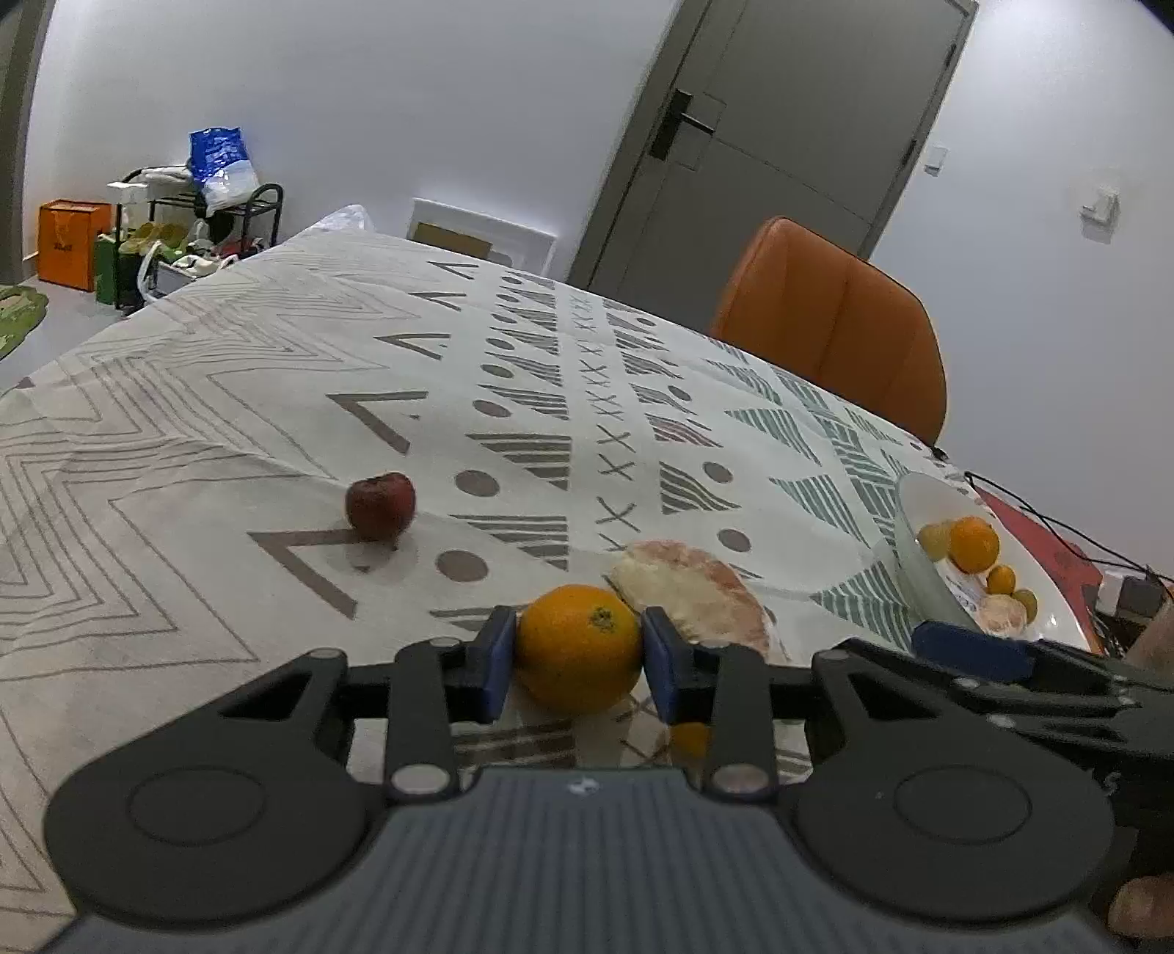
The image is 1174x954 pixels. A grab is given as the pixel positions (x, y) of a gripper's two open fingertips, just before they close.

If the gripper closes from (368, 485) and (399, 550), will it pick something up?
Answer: Yes

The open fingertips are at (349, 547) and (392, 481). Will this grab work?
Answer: Yes

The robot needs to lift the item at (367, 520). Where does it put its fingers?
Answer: [[301, 491], [462, 528]]

